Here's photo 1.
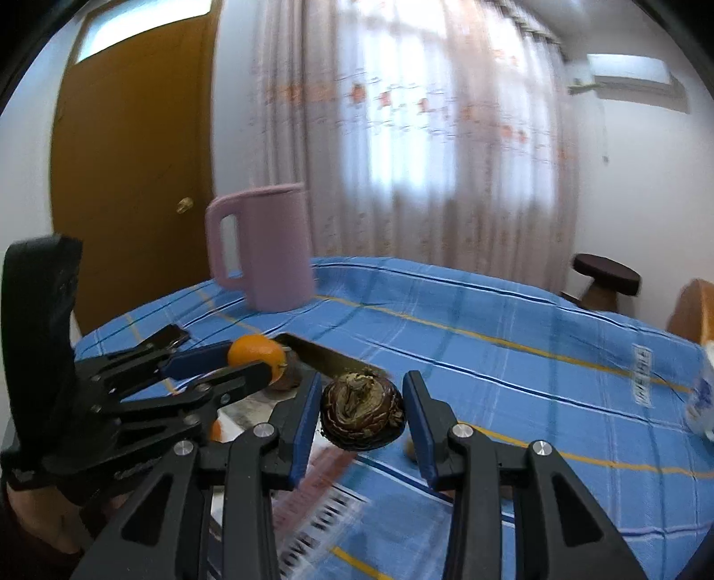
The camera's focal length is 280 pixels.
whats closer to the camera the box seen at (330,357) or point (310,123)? box seen at (330,357)
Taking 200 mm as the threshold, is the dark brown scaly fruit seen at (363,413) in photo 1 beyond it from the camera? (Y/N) N.
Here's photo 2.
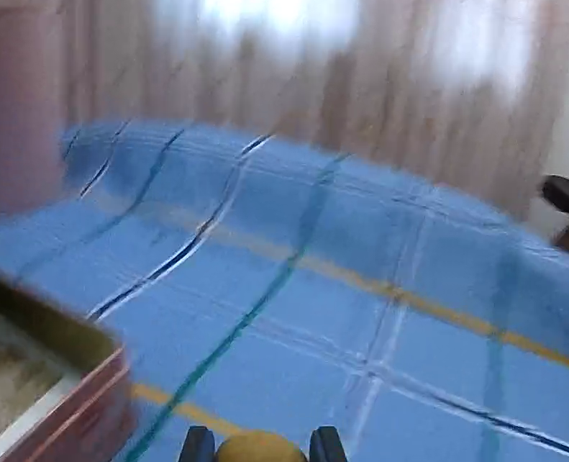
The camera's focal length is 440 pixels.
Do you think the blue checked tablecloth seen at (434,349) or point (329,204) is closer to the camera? blue checked tablecloth seen at (434,349)
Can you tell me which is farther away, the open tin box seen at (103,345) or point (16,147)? point (16,147)
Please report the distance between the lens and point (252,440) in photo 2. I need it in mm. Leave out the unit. 107
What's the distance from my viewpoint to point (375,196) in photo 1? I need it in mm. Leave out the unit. 1114
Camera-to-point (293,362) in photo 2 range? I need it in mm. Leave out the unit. 234
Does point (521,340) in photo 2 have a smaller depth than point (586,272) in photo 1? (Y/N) Y.
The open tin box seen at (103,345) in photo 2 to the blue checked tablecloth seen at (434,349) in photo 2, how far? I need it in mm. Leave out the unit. 193
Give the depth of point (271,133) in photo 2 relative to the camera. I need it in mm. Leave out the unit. 1259
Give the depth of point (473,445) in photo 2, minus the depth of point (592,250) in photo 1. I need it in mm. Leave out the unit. -1484
